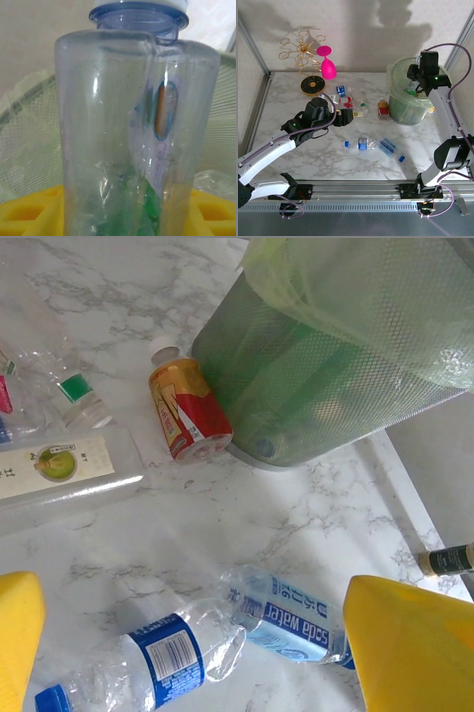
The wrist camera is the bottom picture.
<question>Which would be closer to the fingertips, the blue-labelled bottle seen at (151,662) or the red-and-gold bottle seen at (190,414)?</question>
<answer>The blue-labelled bottle.</answer>
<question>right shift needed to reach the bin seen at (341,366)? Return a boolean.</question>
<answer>True</answer>
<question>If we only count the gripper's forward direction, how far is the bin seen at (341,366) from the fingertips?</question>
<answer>Approx. 0.25 m.</answer>
